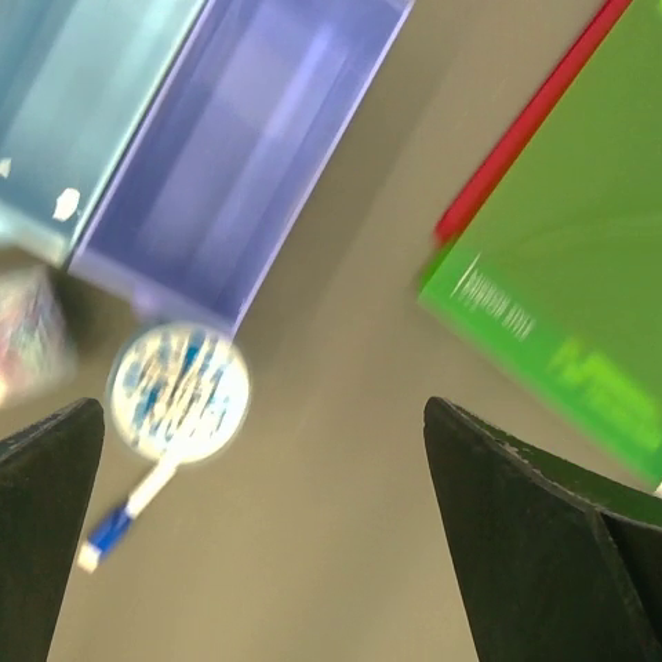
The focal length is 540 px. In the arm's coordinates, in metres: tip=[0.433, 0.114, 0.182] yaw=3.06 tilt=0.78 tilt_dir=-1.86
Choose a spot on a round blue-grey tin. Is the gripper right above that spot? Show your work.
Round blue-grey tin: at (179, 390)
Where the gripper would land: (223, 357)
Gap right in the image: about -0.020 m
Gap up in the image: about -0.015 m
Image right, in the arm's axes = (cos(yaw), sin(yaw)) = (cos(3.06), sin(3.06)) = (-0.997, 0.082)
Image up, in the arm's axes = (-sin(yaw), cos(yaw)) = (-0.082, -0.997)
Move = gap right * image right + gap up * image up = -0.020 * (-0.997, 0.082) + (-0.015) * (-0.082, -0.997) = (0.021, 0.013) m
Target = tip + move = (0.433, 0.114) + (0.021, 0.013) = (0.454, 0.127) m
Length of the move = sqrt(0.021^2 + 0.013^2) = 0.025 m
Lined up (within 0.02 m)? 0.025 >= 0.02, so no
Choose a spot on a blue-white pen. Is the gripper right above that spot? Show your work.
Blue-white pen: at (127, 508)
Where the gripper would land: (223, 357)
Gap right in the image: about -0.048 m
Gap up in the image: about -0.097 m
Image right, in the arm's axes = (cos(yaw), sin(yaw)) = (cos(3.06), sin(3.06)) = (-0.997, 0.082)
Image up, in the arm's axes = (-sin(yaw), cos(yaw)) = (-0.082, -0.997)
Move = gap right * image right + gap up * image up = -0.048 * (-0.997, 0.082) + (-0.097) * (-0.082, -0.997) = (0.056, 0.093) m
Target = tip + move = (0.433, 0.114) + (0.056, 0.093) = (0.489, 0.207) m
Length of the move = sqrt(0.056^2 + 0.093^2) = 0.109 m
Lined up (within 0.02 m)? 0.109 >= 0.02, so no
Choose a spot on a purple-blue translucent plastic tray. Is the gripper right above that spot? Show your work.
Purple-blue translucent plastic tray: at (248, 138)
Where the gripper would land: (223, 357)
Gap right in the image: about 0.020 m
Gap up in the image: about 0.109 m
Image right, in the arm's axes = (cos(yaw), sin(yaw)) = (cos(3.06), sin(3.06)) = (-0.997, 0.082)
Image up, in the arm's axes = (-sin(yaw), cos(yaw)) = (-0.082, -0.997)
Move = gap right * image right + gap up * image up = 0.020 * (-0.997, 0.082) + 0.109 * (-0.082, -0.997) = (-0.029, -0.107) m
Target = tip + move = (0.433, 0.114) + (-0.029, -0.107) = (0.404, 0.007) m
Length of the move = sqrt((-0.029)^2 + (-0.107)^2) = 0.111 m
Lined up (within 0.02 m)? 0.111 >= 0.02, so no
